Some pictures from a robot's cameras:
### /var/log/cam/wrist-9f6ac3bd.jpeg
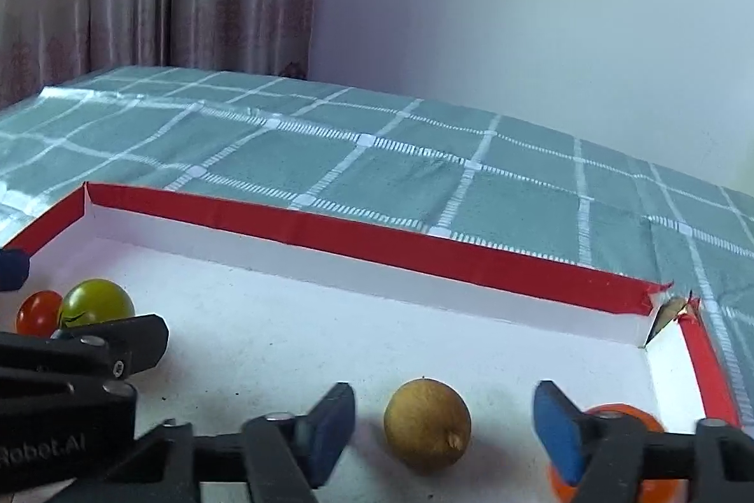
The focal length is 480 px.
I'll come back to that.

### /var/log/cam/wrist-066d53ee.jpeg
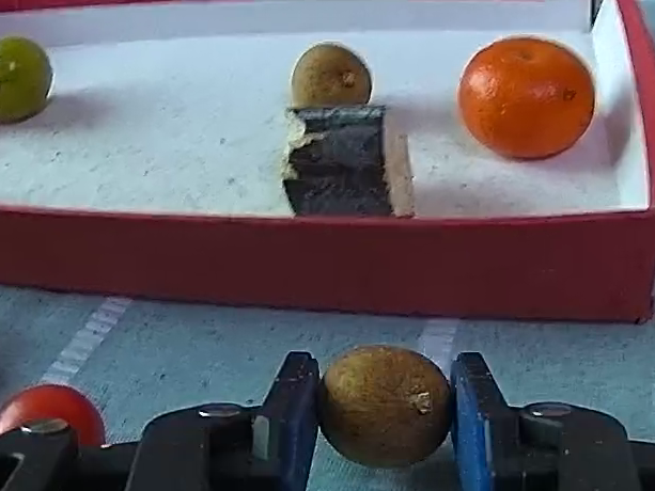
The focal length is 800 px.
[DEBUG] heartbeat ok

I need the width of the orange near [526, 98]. 4.6 centimeters.
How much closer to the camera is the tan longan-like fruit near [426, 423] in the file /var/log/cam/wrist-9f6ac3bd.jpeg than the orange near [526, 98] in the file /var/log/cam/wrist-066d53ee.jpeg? 10.4 centimeters.
